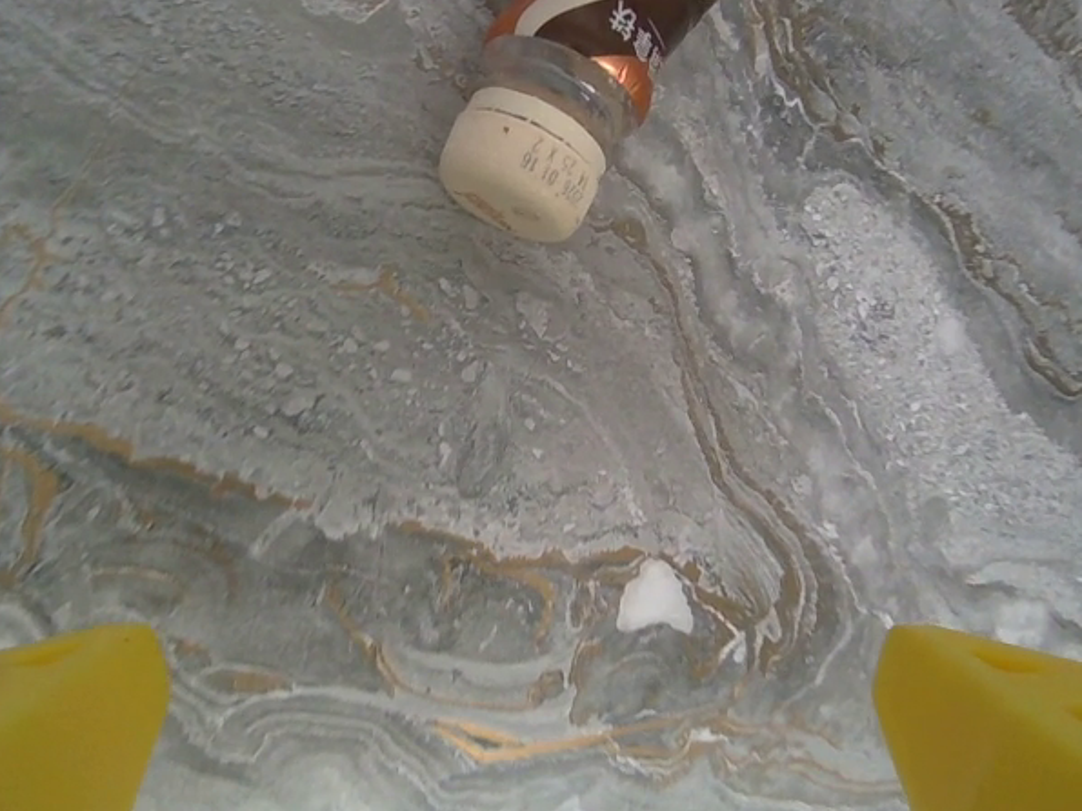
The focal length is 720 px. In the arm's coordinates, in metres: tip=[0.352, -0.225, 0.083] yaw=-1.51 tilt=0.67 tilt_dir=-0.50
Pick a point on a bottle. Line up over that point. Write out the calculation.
Bottle: at (586, 33)
Where the gripper would land: (403, 592)
Gap right in the image ≈ 0.024 m
Gap up in the image ≈ 0.108 m
Image right, in the arm's axes = (cos(yaw), sin(yaw)) = (cos(-1.51), sin(-1.51)) = (0.061, -0.998)
Image up, in the arm's axes = (-sin(yaw), cos(yaw)) = (0.998, 0.061)
Move = gap right · image right + gap up · image up = 0.024 · (0.061, -0.998) + 0.108 · (0.998, 0.061) = (0.109, -0.017) m
New position = tip + move = (0.352, -0.225) + (0.109, -0.017) = (0.461, -0.242) m
Distance to move = √(0.109² + (-0.017)²) = 0.110 m
Already lined up (within 0.02 m)? 0.110 ≥ 0.02, so no
